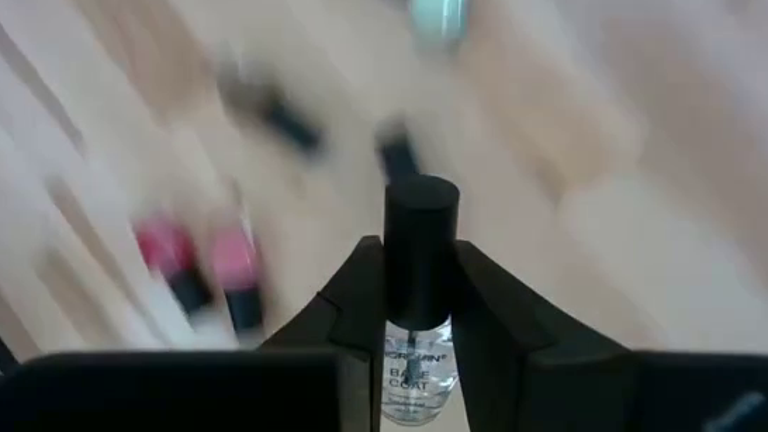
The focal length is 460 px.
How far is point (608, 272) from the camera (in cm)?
20.4
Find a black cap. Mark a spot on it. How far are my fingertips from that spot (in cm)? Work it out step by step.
Where the fingertips would meet: pixel (416, 259), depth: about 10.9 cm
Black cap: pixel (422, 194), depth: about 9.3 cm
Forward = object depth - fingertip depth = 9.3 - 10.9 = -1.6 cm
Right of the fingertips: about 0.0 cm
Down from the fingertips: about -1.6 cm
Distance = sqrt(forward^2 + right^2 + down^2) = sqrt((-1.6)^2 + 0.0^2 + (-1.6)^2) = 2.3 cm
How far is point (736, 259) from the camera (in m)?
0.192
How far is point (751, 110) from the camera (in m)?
0.184
